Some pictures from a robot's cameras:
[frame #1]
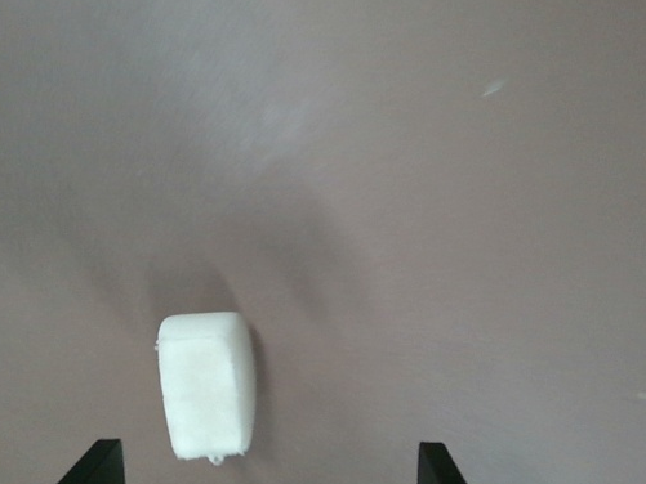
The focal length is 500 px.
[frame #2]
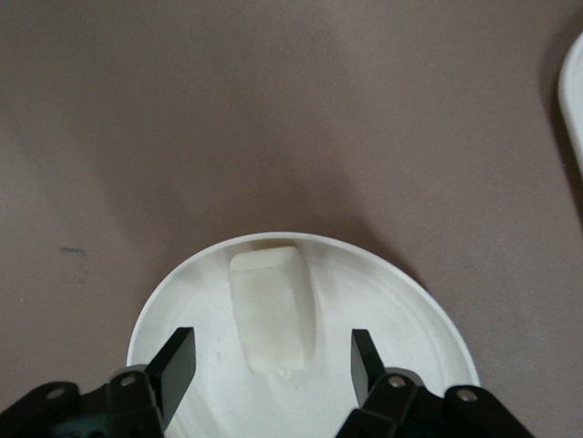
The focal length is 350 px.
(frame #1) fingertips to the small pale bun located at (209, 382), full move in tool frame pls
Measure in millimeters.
26 to the left, 20 up and 33 forward
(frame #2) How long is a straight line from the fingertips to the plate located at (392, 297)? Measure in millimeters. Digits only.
70
